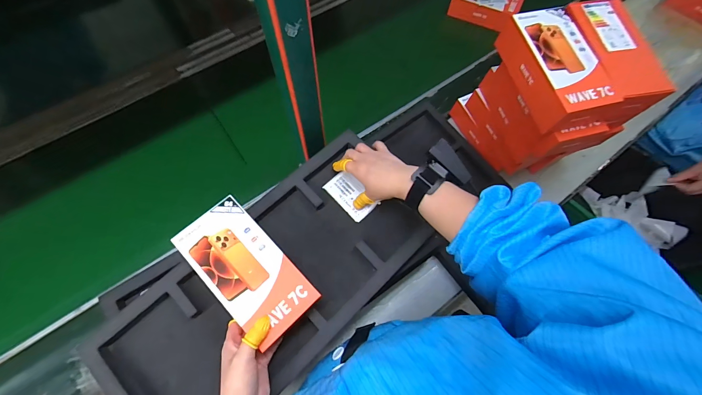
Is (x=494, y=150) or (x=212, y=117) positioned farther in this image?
(x=212, y=117)

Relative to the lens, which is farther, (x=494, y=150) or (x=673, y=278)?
(x=494, y=150)

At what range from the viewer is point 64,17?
3.319ft

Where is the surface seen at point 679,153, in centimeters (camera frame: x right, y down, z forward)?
(93.1, -12.4, 86.6)

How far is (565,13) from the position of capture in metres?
0.462

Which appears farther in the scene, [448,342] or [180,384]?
[180,384]

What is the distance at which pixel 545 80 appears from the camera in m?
0.427

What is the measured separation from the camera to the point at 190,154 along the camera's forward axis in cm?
72.1

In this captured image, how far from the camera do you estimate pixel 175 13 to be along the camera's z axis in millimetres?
1106

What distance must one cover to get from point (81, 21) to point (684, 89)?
182.8 cm

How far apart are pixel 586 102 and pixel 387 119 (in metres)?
0.401

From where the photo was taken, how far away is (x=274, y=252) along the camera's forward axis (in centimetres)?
38.7

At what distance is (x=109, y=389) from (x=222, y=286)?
0.660ft

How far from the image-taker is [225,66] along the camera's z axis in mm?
1281

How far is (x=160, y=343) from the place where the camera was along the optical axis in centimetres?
40.9

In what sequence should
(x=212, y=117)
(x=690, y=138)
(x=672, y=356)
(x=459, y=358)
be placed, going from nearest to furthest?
1. (x=672, y=356)
2. (x=459, y=358)
3. (x=212, y=117)
4. (x=690, y=138)

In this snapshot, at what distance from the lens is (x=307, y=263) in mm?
484

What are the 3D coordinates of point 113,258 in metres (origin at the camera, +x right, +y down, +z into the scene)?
(-0.565, 0.144, 0.725)

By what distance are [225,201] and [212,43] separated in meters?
0.648

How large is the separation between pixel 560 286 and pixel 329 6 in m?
0.919

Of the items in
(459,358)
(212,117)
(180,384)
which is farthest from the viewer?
(212,117)

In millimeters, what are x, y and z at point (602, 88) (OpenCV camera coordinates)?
(344, -150, 418)

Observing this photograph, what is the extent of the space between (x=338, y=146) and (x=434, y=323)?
1.052 feet
